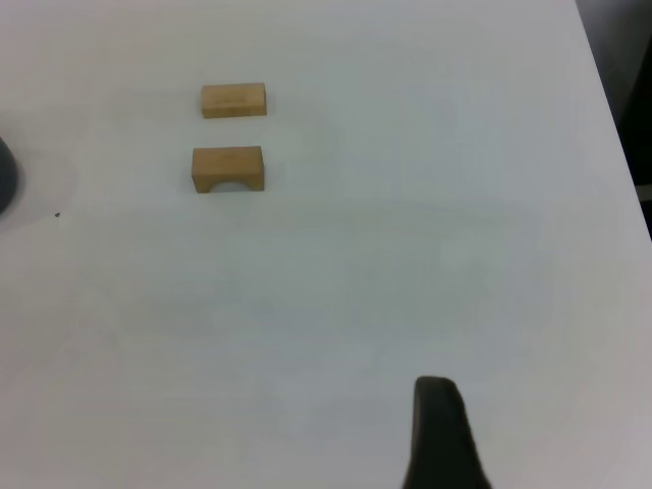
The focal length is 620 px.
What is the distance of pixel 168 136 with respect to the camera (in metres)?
0.593

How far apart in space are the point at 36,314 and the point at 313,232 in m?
0.235

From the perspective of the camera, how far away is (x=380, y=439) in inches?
17.96

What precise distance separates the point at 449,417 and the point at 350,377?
380 millimetres

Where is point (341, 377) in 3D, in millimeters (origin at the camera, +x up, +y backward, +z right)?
(-99, -479, 16)

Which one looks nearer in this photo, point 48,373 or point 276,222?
point 48,373

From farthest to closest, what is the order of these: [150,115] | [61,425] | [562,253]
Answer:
[150,115] > [562,253] > [61,425]

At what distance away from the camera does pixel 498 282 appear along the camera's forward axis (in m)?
0.521

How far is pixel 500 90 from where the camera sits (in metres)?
0.626

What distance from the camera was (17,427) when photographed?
45.9 cm

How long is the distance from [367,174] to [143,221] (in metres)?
0.206

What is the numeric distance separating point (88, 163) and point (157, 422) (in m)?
0.255

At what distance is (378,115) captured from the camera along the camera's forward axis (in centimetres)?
60.8

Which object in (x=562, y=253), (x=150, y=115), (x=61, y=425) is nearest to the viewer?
(x=61, y=425)

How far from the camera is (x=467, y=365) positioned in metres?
0.485

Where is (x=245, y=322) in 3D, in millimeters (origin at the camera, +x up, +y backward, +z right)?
(-59, -501, -62)

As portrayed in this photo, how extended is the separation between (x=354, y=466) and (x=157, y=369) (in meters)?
0.166

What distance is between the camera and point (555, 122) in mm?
606

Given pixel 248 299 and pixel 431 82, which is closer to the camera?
pixel 248 299

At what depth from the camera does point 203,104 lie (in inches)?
23.42

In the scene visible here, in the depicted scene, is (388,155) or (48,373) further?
(388,155)

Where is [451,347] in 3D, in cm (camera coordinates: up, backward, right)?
(-7.8, -49.2, 10.3)
